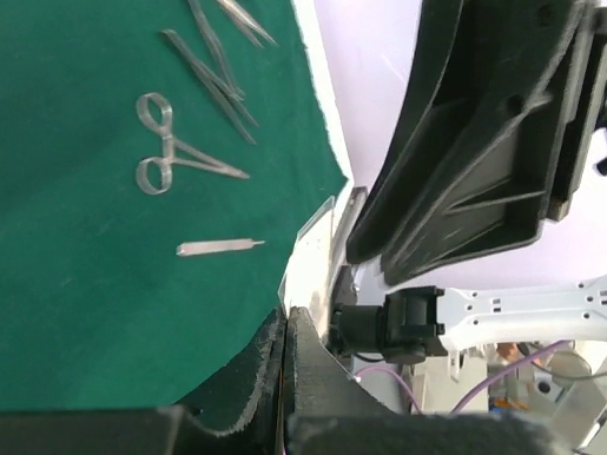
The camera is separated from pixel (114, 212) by 27.5 cm.
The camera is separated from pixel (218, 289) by 37.1 cm.
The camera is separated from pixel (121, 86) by 28.7 cm.
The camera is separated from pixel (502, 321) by 49.1 cm.
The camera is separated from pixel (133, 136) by 29.3 cm.
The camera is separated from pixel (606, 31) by 16.4 cm.
